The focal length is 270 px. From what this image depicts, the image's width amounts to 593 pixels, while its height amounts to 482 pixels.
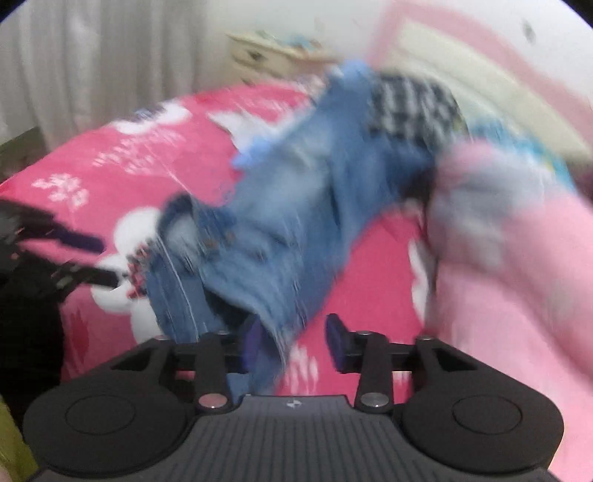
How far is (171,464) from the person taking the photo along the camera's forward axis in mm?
34

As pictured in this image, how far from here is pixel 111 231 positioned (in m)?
0.365

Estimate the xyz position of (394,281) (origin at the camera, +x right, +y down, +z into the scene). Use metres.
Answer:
(0.166, 0.053, 0.430)

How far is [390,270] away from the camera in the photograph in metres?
0.441

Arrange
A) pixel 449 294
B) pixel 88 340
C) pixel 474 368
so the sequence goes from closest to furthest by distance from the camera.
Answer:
pixel 474 368, pixel 88 340, pixel 449 294

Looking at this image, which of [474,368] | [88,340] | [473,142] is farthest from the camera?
[473,142]

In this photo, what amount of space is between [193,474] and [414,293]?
448mm

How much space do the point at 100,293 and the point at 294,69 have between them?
4.212 feet

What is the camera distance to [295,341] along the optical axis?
0.325 meters

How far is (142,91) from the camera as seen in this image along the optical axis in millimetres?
1142

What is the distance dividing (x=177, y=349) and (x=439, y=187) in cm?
51.4

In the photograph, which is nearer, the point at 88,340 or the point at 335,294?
the point at 88,340

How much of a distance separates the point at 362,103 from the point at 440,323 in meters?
0.496

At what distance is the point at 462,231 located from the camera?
1.110 feet

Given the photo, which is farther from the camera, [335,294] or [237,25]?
[237,25]

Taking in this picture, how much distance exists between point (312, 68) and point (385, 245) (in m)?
1.187

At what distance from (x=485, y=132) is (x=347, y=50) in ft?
2.963

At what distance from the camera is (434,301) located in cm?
42.3

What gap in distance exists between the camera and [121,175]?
439 millimetres

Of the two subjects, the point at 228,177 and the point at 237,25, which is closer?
the point at 228,177

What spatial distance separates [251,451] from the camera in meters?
0.041

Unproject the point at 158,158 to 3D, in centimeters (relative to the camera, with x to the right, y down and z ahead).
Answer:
(-27.8, -18.6, 49.0)

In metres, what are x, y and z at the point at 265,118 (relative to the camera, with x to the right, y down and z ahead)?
(-0.077, -0.349, 0.669)
